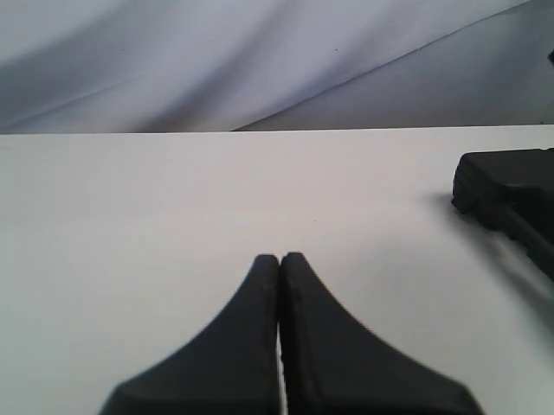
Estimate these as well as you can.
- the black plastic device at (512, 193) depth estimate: 0.432 m
